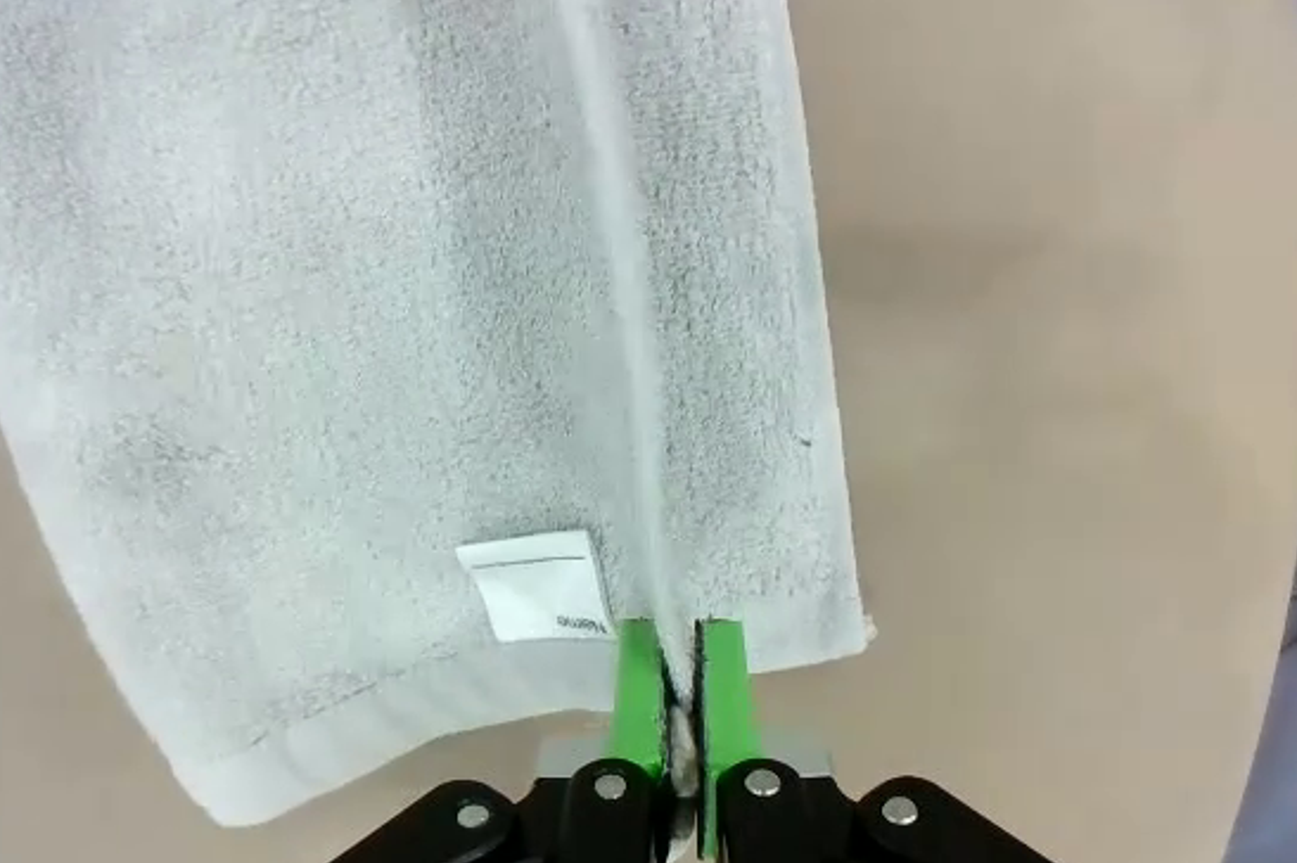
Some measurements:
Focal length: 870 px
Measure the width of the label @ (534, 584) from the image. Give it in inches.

Around 1.0 in, I'd say.

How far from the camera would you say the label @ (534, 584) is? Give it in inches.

Around 7.3 in.

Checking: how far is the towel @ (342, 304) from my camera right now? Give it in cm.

I'd say 16.2 cm.

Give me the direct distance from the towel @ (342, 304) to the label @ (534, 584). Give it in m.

approx 0.072 m

